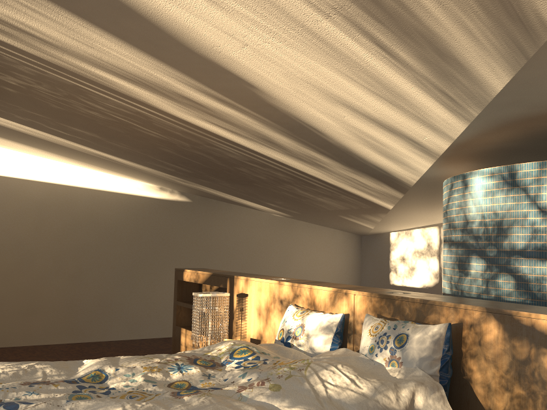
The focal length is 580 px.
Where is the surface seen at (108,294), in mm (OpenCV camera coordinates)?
(-2036, 1104, 7170)

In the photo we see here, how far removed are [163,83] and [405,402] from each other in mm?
2316

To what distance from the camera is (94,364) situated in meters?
2.84

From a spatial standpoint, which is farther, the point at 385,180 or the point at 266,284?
the point at 385,180

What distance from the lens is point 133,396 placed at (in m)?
2.38

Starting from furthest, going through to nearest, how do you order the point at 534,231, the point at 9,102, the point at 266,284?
1. the point at 9,102
2. the point at 266,284
3. the point at 534,231

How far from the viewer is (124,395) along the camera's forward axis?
241cm

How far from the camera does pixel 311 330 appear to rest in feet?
10.8

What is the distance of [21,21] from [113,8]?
64cm

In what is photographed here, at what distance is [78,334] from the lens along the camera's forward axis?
697 cm

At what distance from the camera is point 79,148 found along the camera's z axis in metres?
5.95

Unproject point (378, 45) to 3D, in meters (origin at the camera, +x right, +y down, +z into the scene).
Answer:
(0.46, -0.71, 2.54)

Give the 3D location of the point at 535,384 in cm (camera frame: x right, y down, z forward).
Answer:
(103, 71, 223)

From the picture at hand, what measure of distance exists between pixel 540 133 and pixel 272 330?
2191 millimetres

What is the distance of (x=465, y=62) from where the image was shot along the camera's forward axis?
256 centimetres

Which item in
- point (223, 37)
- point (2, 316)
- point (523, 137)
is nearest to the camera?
point (223, 37)

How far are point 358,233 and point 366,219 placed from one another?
4.76 ft

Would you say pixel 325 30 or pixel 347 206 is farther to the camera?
pixel 347 206

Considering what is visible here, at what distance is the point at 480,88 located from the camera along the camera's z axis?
2810 millimetres

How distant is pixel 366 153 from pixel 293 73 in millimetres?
1459

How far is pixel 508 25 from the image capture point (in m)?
2.18

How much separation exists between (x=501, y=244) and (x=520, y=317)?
3.72 feet

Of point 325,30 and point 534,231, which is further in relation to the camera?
point 534,231
